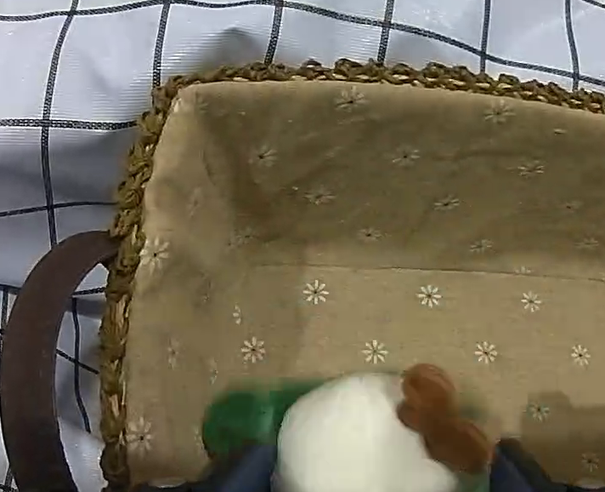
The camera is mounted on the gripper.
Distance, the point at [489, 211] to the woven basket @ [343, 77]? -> approx. 8 centimeters
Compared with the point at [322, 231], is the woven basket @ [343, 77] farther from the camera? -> no
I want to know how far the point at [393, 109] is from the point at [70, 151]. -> approx. 10 centimeters
